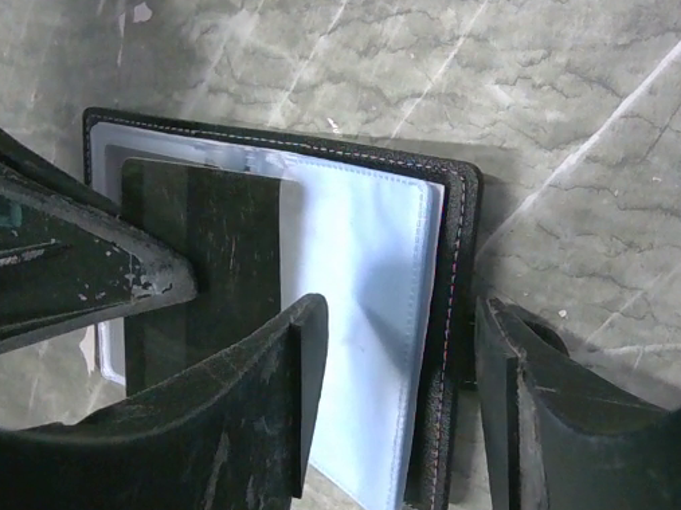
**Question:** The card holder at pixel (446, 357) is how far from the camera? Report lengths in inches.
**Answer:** around 6.0 inches

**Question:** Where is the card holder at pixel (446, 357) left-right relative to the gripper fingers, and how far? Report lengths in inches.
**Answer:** right by 0.5 inches

